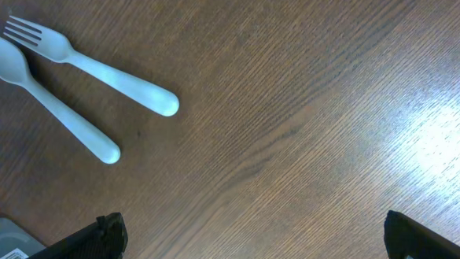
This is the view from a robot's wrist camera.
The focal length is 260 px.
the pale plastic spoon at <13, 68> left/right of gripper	left
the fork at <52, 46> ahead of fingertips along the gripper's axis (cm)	16.2
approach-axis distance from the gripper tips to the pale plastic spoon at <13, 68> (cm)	15.8
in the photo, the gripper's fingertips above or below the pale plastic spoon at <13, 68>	below
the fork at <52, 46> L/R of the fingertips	left
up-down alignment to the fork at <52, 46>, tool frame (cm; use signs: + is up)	4.8
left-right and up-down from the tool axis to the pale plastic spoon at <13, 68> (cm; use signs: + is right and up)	-21.3, 3.0
